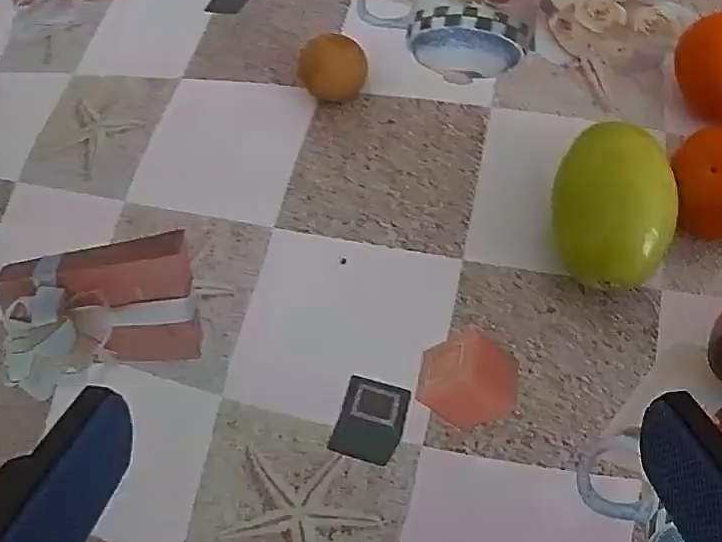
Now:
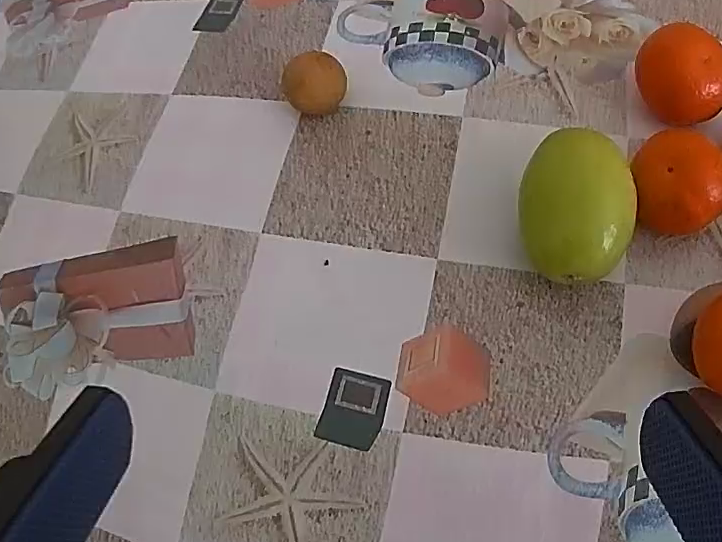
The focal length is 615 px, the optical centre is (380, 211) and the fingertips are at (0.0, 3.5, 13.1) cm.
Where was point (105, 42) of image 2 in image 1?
[113, 23]
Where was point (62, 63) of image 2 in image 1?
[68, 45]
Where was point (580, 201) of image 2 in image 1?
[620, 201]
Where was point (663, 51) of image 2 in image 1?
[704, 42]
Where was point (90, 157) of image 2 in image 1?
[94, 143]
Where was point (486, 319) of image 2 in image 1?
[514, 325]
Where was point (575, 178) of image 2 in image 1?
[615, 176]
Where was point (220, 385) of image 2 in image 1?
[227, 390]
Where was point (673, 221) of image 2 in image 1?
[714, 224]
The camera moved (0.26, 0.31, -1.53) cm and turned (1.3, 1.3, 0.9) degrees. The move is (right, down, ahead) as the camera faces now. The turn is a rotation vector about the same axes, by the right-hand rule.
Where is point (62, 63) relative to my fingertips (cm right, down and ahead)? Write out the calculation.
Same point in image 1: (68, 45)
Lens distortion: large, but it mostly cancels out here
Corrected for the turn = (68, 45) rotated by (-1.3, -1.3, -0.9) degrees = (50, 63)
Disparity in x = 50 − 62 = -12 px
Pixels from centre = 50 − 380 = -330 px
Depth = (focal length × move right − pixels from centre × move ahead) / disparity = (615 × 0.26 − (-330) × (-1.53)) / (-12) = (159.9 − 504.9) / (-12) = -345 / (-12) = 28.8 cm
Right of the camera ≈ -16.8 cm
Down from the camera ≈ -7.8 cm
Offset = (right, down, depth) − fingertips = (-16.8, -7.8, 28.8) − (0.0, 3.5, 13.1) = (-16.8, -11.3, 15.7) cm
Would closing now pinch that exact spot? no
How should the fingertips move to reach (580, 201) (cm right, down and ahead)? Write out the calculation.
Same point in image 1: (620, 201)
Lens distortion: too large to triangulate
Depth by eye ≈ 18.2 cm
Right of the camera ≈ 6.1 cm
Down from the camera ≈ -0.3 cm
Offset = (right, down, depth) − fingertips = (6.1, -0.3, 18.2) − (0.0, 3.5, 13.1) = (6.1, -3.8, 5.1) cm
Would closing now pinch that exact spot? no
